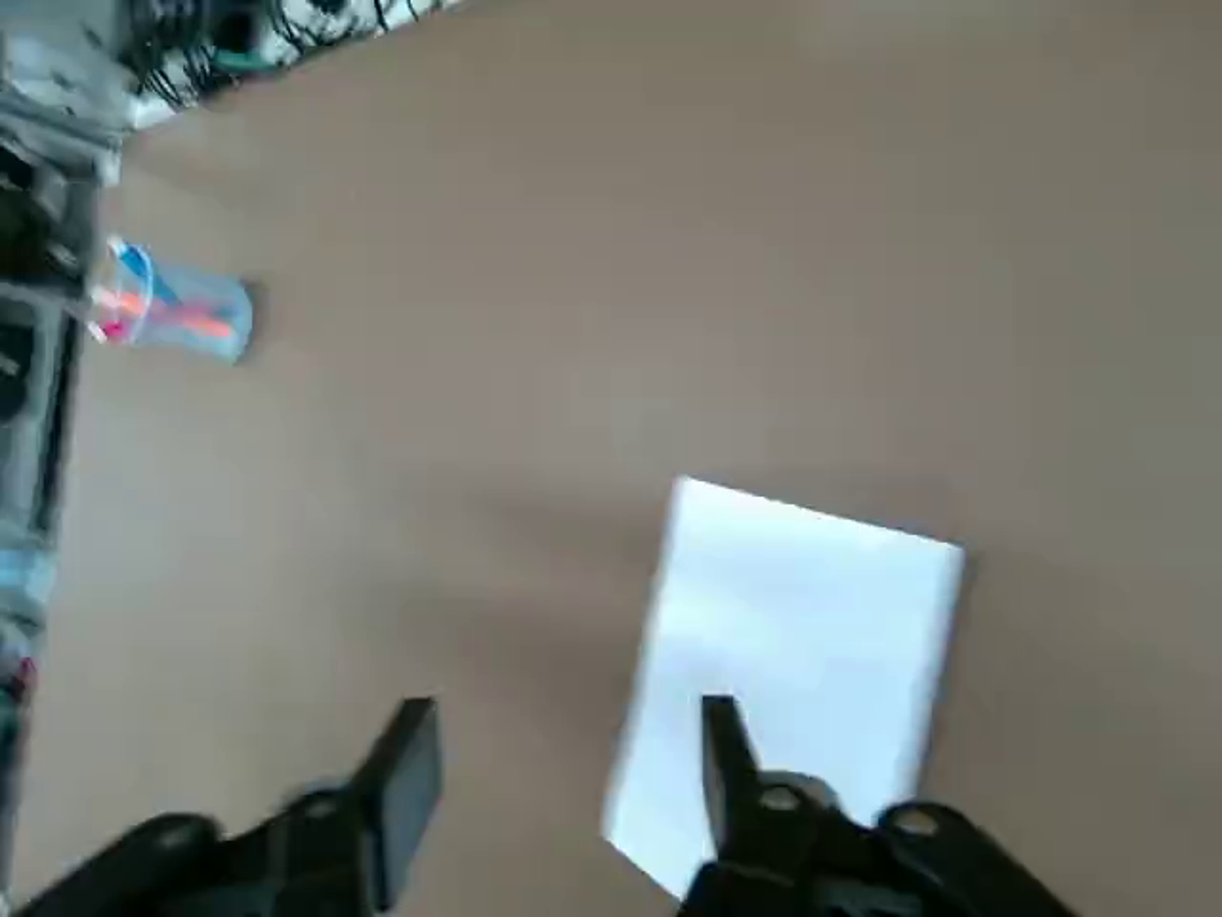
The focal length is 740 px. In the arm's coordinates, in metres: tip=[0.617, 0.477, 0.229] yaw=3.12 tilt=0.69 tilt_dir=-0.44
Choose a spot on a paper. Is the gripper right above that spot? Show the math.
Paper: pixel (804, 631)
Spot straight below the gripper: (899, 637)
Gap right in the image ≈ -0.045 m
Gap up in the image ≈ 0.002 m
Image right, in the arm's axes = (cos(yaw), sin(yaw)) = (cos(3.12), sin(3.12)) = (-1.000, 0.022)
Image up, in the arm's axes = (-sin(yaw), cos(yaw)) = (-0.022, -1.000)
Move = gap right × image right + gap up × image up = -0.045 × (-1.000, 0.022) + 0.002 × (-0.022, -1.000) = (0.045, -0.003) m
Goal = tip + move = (0.617, 0.477) + (0.045, -0.003) = (0.662, 0.474) m
Distance to move = √(0.045² + (-0.003)²) = 0.045 m
Lined up (within 0.02 m)? 0.045 ≥ 0.02, so no
